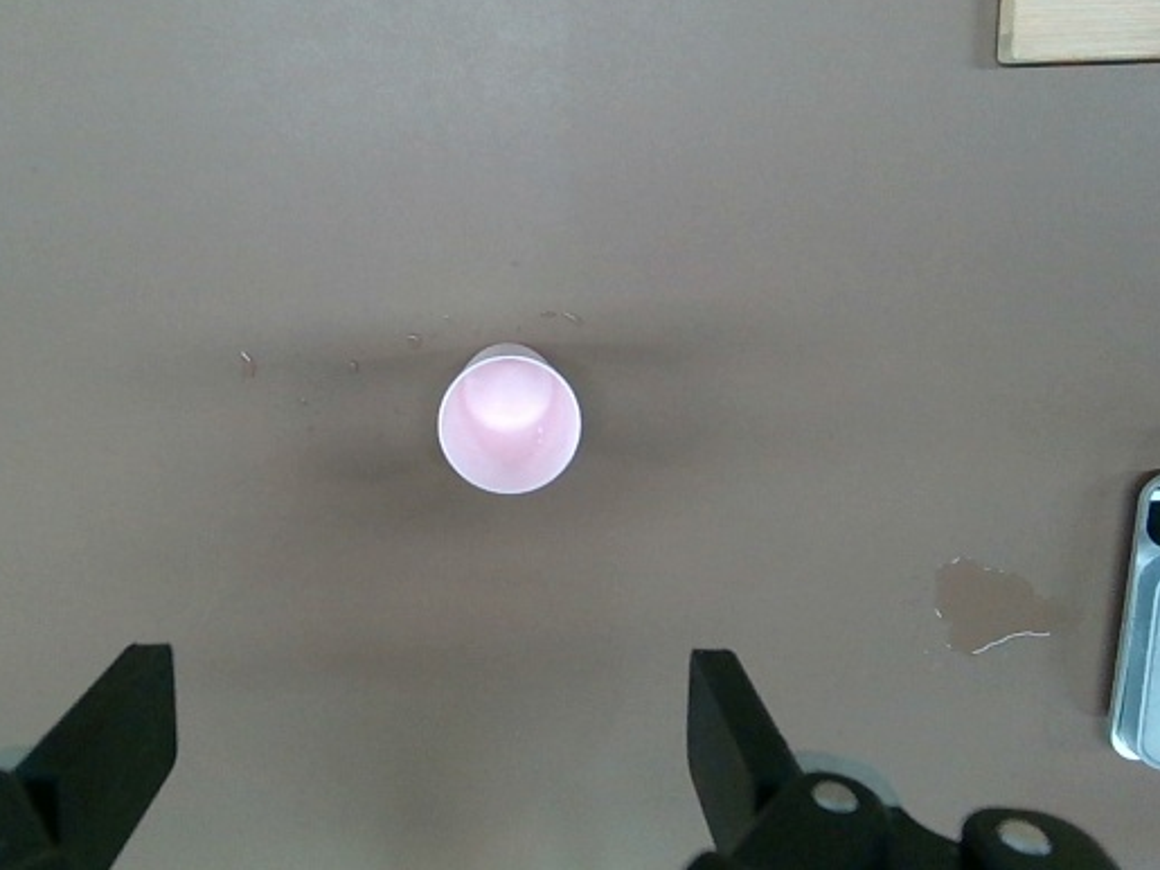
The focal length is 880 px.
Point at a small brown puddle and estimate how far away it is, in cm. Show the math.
Location: (987, 605)
Endpoints: (938, 606), (1055, 606)
Apparent size = 1055 − 938 = 117 px
Physical size ≈ 8.0 cm
Depth = focal length × physical size / apparent size = 880 × 8.0 / 117 = 60.2 cm
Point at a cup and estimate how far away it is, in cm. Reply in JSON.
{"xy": [507, 413], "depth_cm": 54.7}
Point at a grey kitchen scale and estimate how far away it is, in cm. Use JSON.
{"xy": [1156, 711], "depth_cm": 56.6}
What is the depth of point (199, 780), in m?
0.605
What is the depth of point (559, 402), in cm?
51.9
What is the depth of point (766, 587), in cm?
57.9
